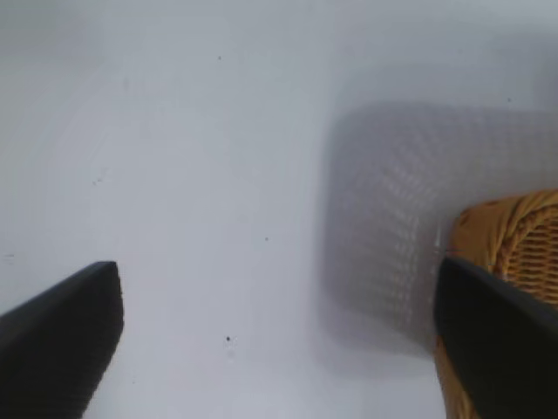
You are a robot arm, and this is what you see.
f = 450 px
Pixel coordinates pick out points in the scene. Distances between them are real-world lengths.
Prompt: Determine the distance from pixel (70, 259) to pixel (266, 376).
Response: The actual distance between pixel (70, 259) and pixel (266, 376) is close to 15.4 centimetres.

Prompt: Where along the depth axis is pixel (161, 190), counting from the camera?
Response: Pixel (161, 190) sits 28.1 centimetres from the camera.

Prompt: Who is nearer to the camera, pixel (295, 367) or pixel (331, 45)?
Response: Between pixel (295, 367) and pixel (331, 45), the one closer to the camera is pixel (331, 45).

